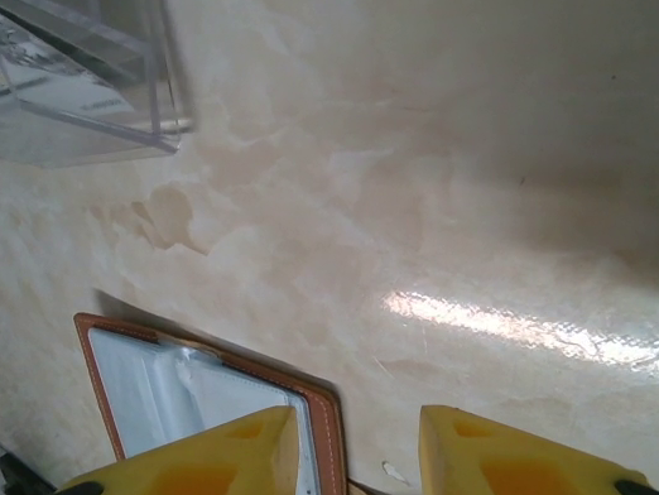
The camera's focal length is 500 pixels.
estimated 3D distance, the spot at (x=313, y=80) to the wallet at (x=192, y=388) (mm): 140
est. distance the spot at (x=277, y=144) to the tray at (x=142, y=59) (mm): 56
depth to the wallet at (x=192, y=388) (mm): 212
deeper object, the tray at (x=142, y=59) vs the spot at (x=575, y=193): tray at (x=142, y=59)
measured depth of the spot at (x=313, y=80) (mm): 137
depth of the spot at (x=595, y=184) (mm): 102
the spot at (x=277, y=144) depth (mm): 153
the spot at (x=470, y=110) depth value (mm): 113
